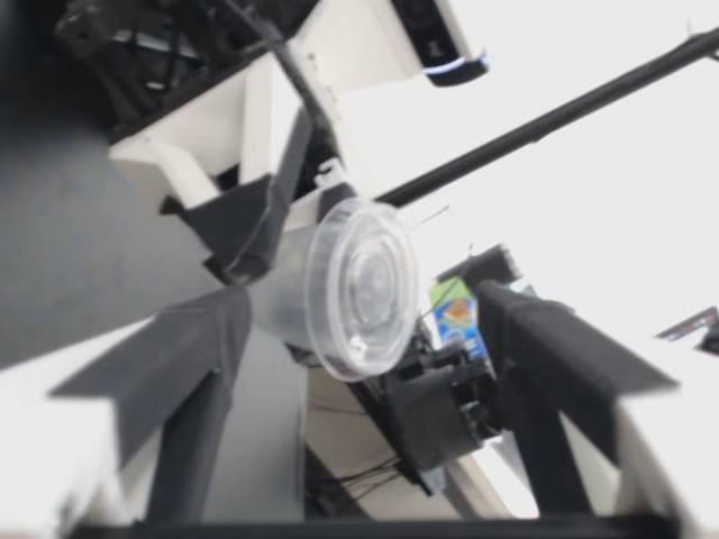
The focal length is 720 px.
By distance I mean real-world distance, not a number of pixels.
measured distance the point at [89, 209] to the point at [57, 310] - 0.08 metres
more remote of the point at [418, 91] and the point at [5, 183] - the point at [418, 91]
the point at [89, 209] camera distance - 0.42 metres
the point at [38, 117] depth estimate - 0.41 metres
